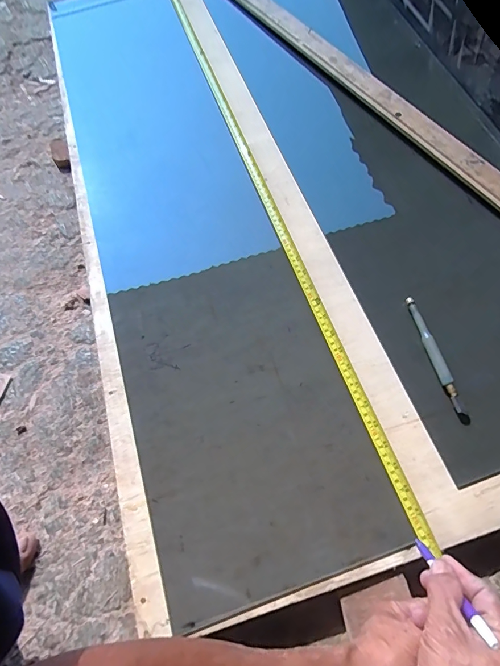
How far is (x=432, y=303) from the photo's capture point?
577mm

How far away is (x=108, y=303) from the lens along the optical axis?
574 millimetres

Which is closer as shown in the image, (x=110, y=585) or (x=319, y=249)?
(x=110, y=585)

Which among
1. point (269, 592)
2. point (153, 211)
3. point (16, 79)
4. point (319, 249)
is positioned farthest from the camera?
point (16, 79)

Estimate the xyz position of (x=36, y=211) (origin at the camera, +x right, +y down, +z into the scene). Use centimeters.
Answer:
(-37.8, -21.5, 71.0)

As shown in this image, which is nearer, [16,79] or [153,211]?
[153,211]

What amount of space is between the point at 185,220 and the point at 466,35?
712 mm

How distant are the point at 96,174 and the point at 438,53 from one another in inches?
27.70

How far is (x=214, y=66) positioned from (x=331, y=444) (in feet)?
2.466

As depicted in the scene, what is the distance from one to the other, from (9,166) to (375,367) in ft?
2.466

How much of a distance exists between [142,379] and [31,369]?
0.185 meters

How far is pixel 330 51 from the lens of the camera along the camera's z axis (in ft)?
2.497

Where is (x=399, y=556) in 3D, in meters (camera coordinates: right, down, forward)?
(0.157, 0.236, 0.434)

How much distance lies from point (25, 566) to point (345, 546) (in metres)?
0.362

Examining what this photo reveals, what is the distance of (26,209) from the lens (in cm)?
70.9

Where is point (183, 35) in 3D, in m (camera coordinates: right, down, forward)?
(-0.143, -0.640, 0.853)

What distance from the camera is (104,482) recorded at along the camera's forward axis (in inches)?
20.44

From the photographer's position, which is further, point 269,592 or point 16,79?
point 16,79

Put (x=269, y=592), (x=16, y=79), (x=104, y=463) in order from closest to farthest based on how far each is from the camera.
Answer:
(x=269, y=592), (x=104, y=463), (x=16, y=79)

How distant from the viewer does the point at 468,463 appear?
472mm

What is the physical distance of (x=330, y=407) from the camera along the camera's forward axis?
1.647 ft

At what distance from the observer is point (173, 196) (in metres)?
0.700

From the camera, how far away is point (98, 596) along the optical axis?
462 mm
